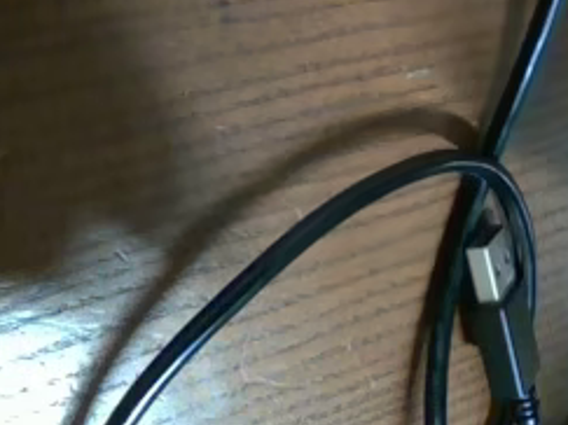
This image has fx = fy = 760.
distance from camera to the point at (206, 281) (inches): 5.0
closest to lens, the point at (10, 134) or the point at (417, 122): point at (10, 134)
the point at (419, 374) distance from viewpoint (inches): 6.2
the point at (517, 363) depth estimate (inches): 6.1
